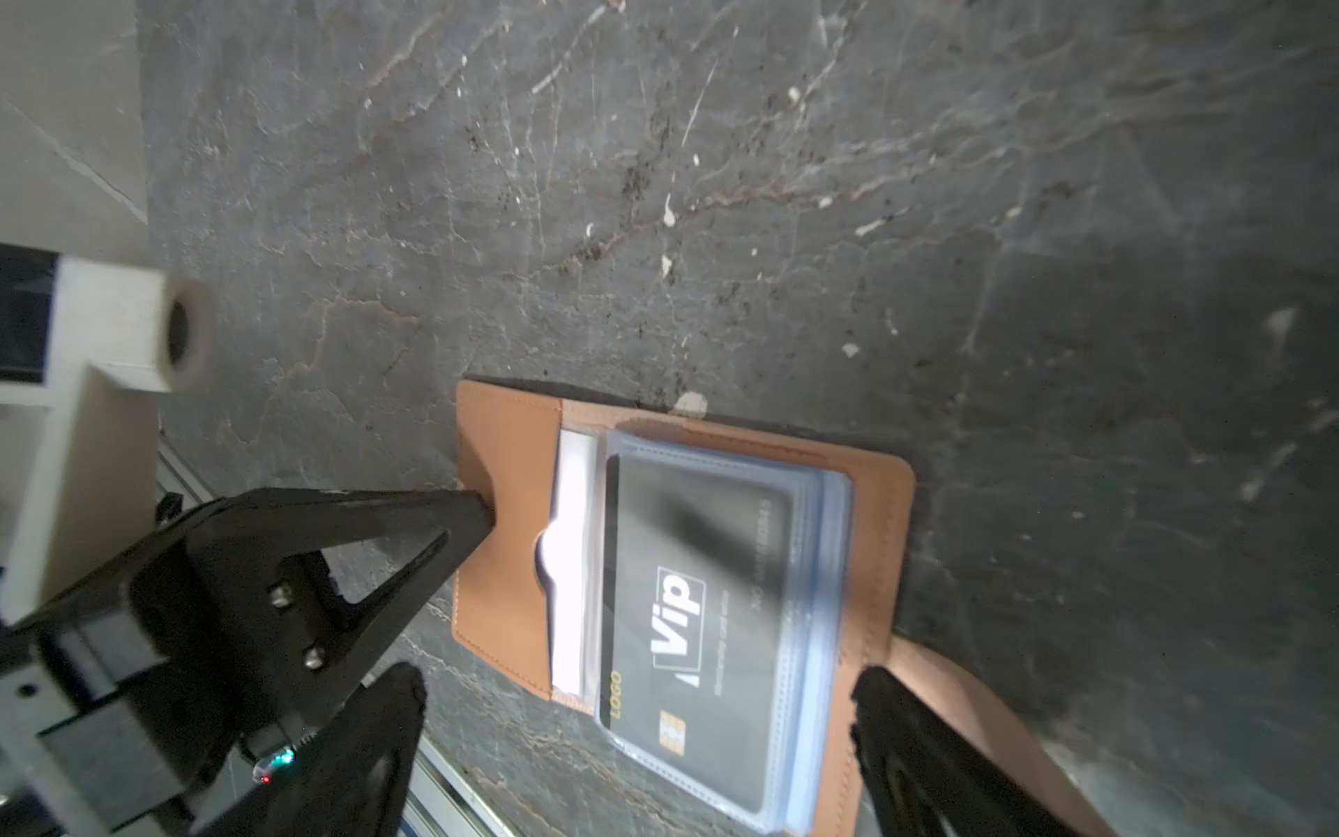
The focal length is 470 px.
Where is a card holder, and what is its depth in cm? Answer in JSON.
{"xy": [509, 423], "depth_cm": 17.3}
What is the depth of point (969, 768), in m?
0.069
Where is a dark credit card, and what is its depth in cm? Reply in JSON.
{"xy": [694, 530], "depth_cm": 12.6}
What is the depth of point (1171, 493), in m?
0.086
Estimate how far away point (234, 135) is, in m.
0.270
